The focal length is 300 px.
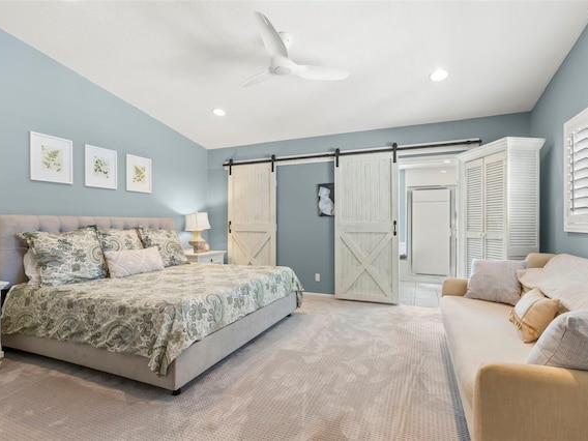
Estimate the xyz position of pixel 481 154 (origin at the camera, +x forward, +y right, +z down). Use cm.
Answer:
(345, 225, -78)

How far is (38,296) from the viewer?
102 inches

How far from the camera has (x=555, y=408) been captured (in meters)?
1.06

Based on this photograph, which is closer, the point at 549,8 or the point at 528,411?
the point at 528,411

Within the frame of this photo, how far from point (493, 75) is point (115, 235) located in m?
4.48

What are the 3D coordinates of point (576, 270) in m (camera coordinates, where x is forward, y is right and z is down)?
(2.06, 2.03, 0.36)

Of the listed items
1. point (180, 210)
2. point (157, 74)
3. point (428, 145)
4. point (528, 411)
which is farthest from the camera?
point (180, 210)

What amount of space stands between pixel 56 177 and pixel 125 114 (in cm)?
124

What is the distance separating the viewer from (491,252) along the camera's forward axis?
3.31 meters

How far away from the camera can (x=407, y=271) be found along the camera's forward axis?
596cm

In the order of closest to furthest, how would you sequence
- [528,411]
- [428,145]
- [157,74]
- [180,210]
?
[528,411] → [157,74] → [428,145] → [180,210]

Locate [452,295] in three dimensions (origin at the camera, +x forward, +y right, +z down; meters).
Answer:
(2.91, 1.59, 0.75)

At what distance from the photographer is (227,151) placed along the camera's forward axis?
543 cm

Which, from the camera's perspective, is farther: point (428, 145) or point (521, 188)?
point (428, 145)

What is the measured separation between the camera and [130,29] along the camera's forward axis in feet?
9.10

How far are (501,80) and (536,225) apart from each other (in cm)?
160

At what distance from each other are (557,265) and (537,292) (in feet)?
1.61

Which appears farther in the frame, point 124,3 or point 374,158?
point 374,158

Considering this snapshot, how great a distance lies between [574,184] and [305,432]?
292cm

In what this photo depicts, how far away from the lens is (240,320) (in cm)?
270

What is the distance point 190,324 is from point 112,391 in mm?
752

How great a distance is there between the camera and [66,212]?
11.3 ft

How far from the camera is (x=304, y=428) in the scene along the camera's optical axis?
5.69 feet
